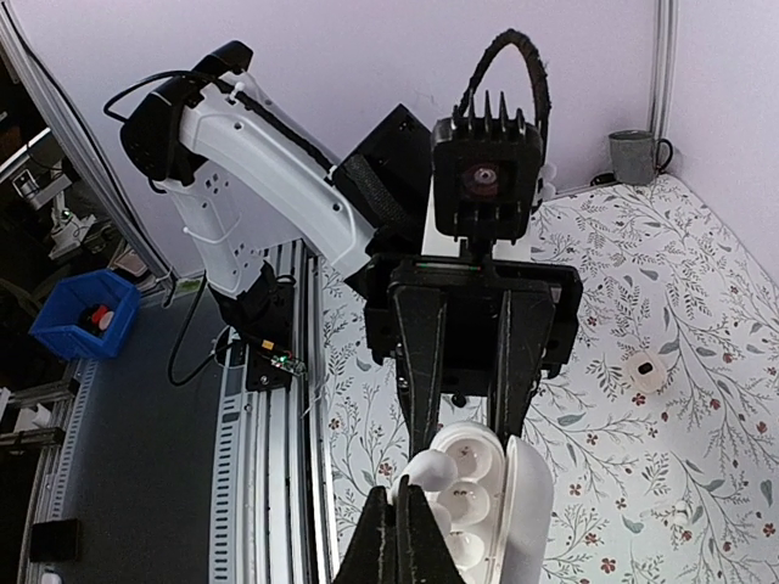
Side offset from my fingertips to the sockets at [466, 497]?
Probably 22 millimeters right.

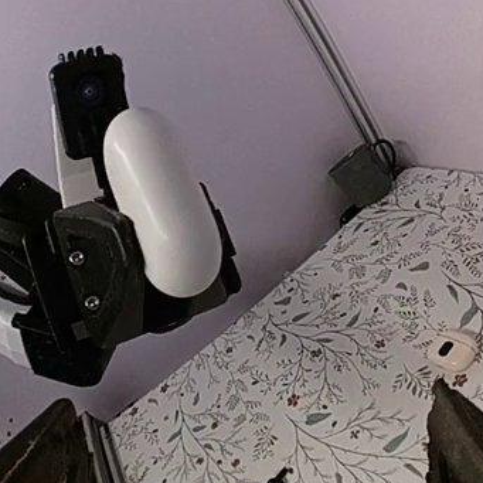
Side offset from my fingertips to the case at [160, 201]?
Probably 28 millimeters left.

